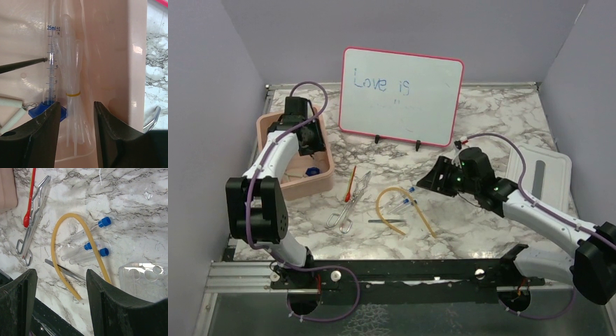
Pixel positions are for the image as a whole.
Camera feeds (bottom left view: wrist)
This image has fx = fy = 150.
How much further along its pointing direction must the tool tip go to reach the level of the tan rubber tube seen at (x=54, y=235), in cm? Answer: roughly 15.4 cm
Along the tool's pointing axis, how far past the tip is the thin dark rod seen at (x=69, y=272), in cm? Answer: roughly 8.9 cm
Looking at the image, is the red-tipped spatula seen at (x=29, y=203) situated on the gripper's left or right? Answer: left
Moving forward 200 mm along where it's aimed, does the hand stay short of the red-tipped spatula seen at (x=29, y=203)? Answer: yes
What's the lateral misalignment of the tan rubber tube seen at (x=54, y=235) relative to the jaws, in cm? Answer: 2.0 cm to the left
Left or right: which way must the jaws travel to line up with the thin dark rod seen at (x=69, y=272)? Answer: right
